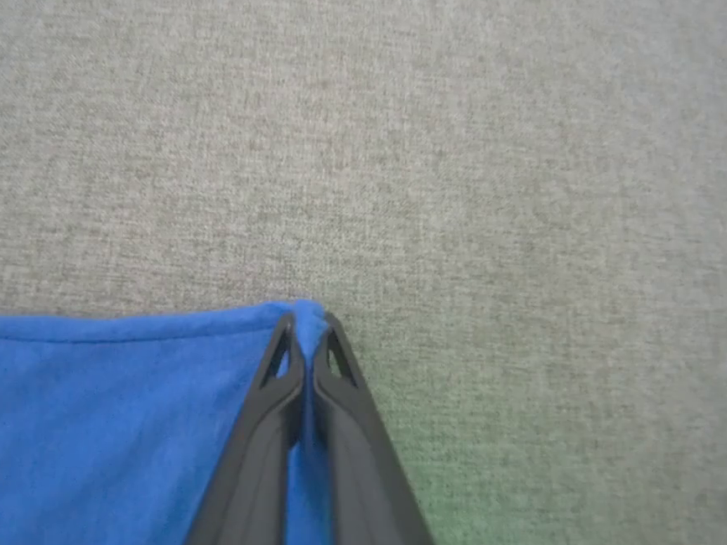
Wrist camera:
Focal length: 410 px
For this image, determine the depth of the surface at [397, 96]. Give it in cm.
approximately 13.9 cm

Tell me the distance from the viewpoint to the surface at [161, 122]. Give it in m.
approximately 0.118 m

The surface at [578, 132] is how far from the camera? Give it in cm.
approximately 15.1 cm

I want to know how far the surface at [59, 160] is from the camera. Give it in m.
approximately 0.107 m

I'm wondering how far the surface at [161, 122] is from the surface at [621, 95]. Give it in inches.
approximately 6.4 in

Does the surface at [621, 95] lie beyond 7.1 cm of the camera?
yes

